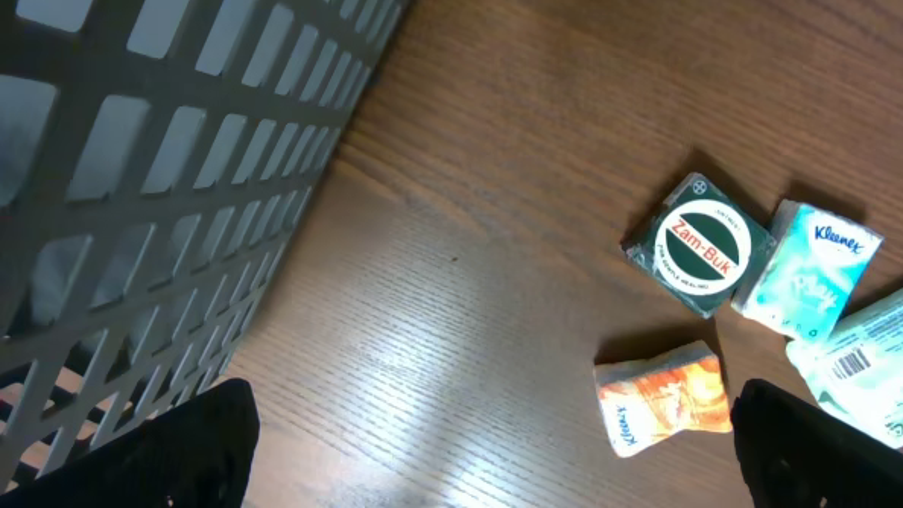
Along the gripper's pointing direction, would the packet at (x=887, y=373) lie beyond a 8 centimetres advance? Return a boolean. Answer: True
From the jaws, how far left or right is the packet at (x=887, y=373)? (Unit: cm) Number only. Positive means right. Answer: +23
